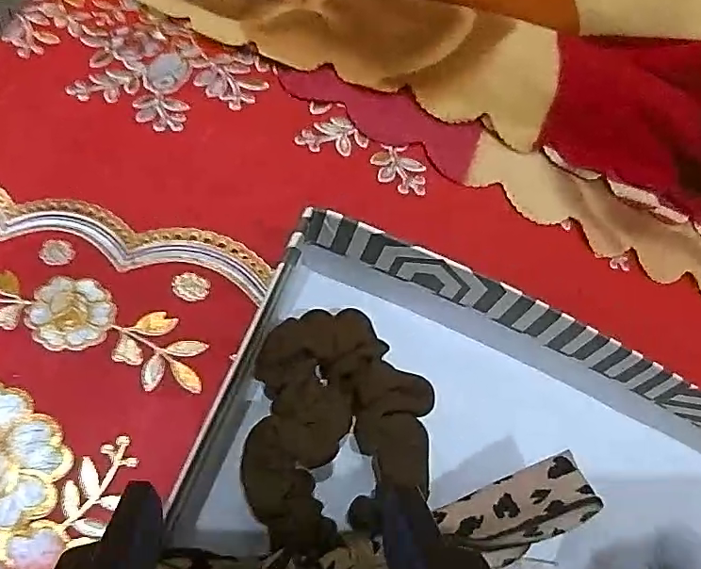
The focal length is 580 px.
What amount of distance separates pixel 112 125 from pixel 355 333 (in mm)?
136

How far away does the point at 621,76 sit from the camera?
10.31 inches

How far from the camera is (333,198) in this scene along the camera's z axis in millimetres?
229

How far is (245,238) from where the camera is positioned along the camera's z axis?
0.694 feet

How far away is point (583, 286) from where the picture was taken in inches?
9.41

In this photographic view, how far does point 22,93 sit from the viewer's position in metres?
0.214

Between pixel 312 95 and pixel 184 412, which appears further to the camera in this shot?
pixel 312 95

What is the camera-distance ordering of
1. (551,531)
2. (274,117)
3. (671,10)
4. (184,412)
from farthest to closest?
(671,10) > (274,117) > (184,412) > (551,531)

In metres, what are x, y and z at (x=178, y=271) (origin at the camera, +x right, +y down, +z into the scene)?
(-0.060, -0.005, 0.199)

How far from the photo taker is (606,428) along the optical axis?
8.09 inches

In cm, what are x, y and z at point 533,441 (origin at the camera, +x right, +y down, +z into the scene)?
(6.7, 5.4, 19.6)

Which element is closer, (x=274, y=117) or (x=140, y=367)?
(x=140, y=367)

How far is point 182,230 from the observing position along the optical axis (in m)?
0.207

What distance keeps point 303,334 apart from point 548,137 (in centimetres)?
16.5

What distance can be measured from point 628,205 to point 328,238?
0.554 feet

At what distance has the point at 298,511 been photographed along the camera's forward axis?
0.148 m

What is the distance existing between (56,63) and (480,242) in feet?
0.664

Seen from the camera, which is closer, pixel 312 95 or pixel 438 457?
pixel 438 457

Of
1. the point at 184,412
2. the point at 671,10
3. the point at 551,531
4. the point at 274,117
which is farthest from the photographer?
the point at 671,10

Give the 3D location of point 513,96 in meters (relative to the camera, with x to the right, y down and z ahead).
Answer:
(0.077, -0.088, 0.255)

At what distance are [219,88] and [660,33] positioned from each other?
25.2cm

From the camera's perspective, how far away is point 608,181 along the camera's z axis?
268 millimetres
